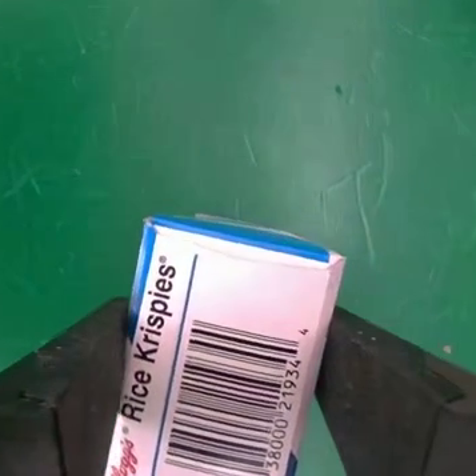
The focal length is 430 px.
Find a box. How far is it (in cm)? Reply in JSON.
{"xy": [231, 307], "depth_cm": 8.3}
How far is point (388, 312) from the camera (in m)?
0.196
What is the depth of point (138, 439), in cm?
8.9
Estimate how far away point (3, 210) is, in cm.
22.3
